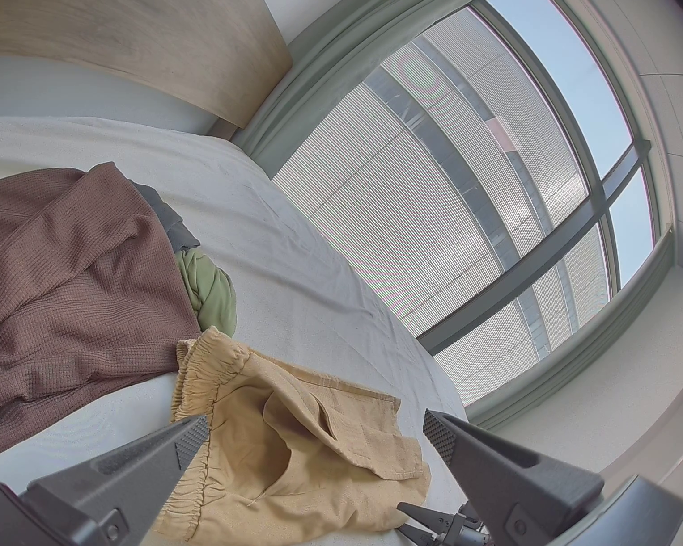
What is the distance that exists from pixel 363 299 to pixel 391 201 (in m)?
0.565

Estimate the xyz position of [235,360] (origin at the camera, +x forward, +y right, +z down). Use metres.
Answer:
(0.127, -0.065, 0.053)

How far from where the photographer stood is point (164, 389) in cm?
13.1

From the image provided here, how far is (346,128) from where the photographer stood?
3.453ft

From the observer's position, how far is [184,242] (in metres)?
0.233

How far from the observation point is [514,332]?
4.544ft

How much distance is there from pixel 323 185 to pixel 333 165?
0.113 metres

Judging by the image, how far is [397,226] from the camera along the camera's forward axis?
1218mm

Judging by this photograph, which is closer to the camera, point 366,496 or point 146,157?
point 366,496

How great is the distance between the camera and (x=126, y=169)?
273mm

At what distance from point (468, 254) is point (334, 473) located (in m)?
1.356

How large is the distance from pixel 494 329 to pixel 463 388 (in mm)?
517

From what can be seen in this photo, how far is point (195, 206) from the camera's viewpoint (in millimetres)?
380

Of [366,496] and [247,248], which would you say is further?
[247,248]

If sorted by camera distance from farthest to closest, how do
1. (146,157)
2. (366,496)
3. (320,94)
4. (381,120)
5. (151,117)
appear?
(381,120) > (320,94) > (151,117) > (146,157) > (366,496)

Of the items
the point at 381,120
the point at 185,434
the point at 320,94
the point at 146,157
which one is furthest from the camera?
the point at 381,120

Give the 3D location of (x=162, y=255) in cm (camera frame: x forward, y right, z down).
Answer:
(18.8, -17.3, -2.1)

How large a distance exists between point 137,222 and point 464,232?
1.403 metres

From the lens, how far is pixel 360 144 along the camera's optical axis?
108.1cm

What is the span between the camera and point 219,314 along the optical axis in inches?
9.13

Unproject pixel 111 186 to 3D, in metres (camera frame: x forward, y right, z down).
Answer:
(0.154, -0.217, -0.092)

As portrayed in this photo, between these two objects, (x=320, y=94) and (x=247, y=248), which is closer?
(x=247, y=248)

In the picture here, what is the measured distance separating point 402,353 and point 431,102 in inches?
47.45
